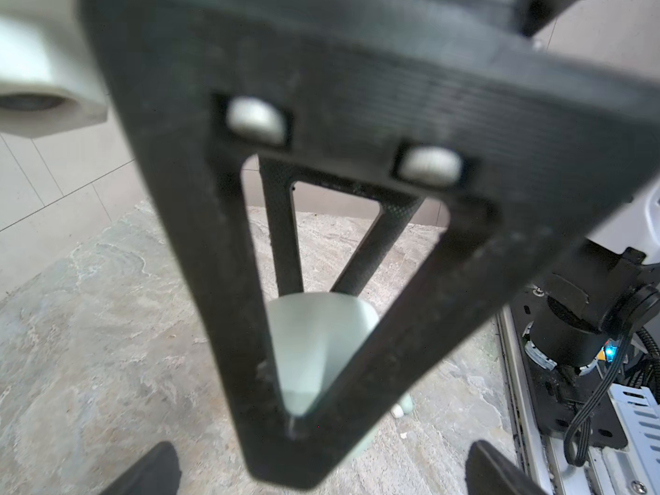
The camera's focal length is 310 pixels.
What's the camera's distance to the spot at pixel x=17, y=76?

6.3 centimeters

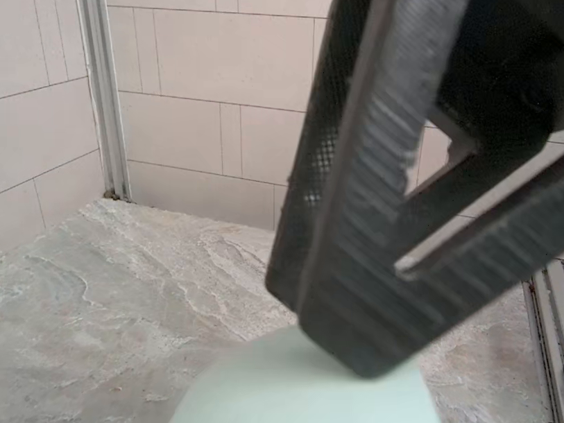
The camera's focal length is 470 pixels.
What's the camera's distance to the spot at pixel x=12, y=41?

67.3 centimeters

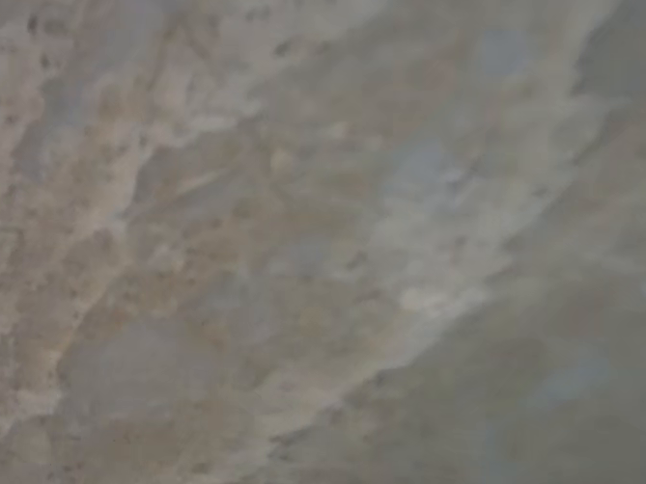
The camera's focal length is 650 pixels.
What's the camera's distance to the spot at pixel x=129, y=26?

6.4 centimeters

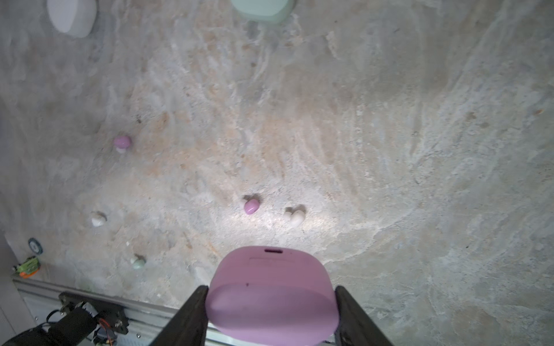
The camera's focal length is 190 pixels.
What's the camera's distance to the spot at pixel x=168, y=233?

31.9 centimeters

